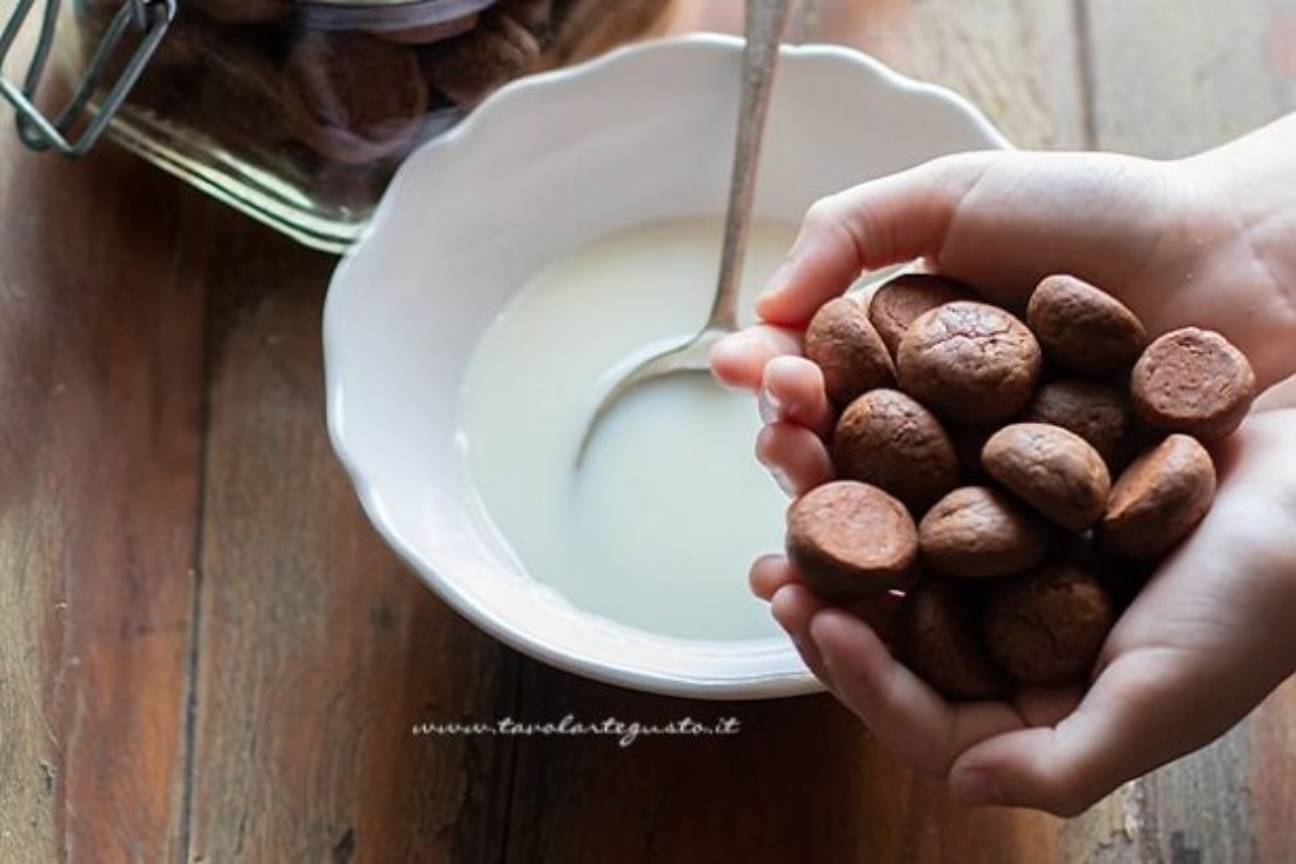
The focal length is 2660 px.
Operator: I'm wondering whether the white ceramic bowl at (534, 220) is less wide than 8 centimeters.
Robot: Nope
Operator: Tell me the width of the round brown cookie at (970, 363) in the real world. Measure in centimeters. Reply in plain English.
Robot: Maybe 3.0 centimeters.
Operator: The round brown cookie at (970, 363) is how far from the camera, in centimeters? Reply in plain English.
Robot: About 56.1 centimeters.
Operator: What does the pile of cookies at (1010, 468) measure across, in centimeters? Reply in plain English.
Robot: Looks like 10.2 centimeters.
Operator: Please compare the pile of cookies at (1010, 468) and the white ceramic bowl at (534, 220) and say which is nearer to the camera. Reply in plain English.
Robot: That would be the pile of cookies.
